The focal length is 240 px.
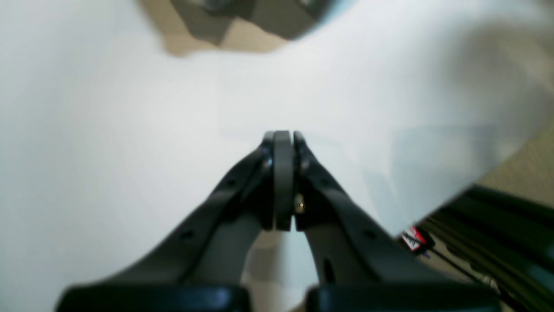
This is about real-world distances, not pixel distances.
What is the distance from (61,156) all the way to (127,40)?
2.91 inches

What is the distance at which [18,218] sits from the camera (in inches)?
5.34

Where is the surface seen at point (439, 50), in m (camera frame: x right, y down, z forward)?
(0.073, -0.050, 0.108)

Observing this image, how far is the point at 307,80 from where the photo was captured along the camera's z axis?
11.4 cm

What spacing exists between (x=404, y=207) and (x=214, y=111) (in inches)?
4.22

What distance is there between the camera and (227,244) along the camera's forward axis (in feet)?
0.241

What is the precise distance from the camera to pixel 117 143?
125 mm

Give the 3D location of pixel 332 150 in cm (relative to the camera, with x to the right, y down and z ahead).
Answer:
(2.5, -0.4, 11.7)

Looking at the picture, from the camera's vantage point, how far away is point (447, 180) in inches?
4.51

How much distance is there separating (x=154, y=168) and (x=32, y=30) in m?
0.097

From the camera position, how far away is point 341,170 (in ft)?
0.390

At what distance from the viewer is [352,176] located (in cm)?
11.8

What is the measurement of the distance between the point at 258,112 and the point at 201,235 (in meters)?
0.071

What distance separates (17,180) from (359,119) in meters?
0.194

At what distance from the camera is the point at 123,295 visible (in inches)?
1.51

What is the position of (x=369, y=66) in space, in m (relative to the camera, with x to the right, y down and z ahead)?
(0.042, -0.043, 0.111)

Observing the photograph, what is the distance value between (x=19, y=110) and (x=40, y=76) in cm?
2.4

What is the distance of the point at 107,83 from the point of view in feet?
0.398
